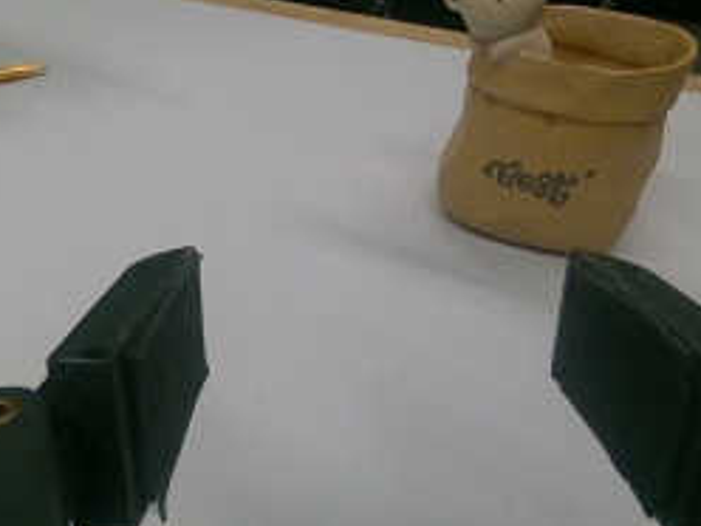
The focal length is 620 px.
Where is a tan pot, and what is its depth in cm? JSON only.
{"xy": [549, 154], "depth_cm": 21.8}
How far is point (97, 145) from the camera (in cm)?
32.3
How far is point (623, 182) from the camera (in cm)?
22.3
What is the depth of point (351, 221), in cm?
26.7
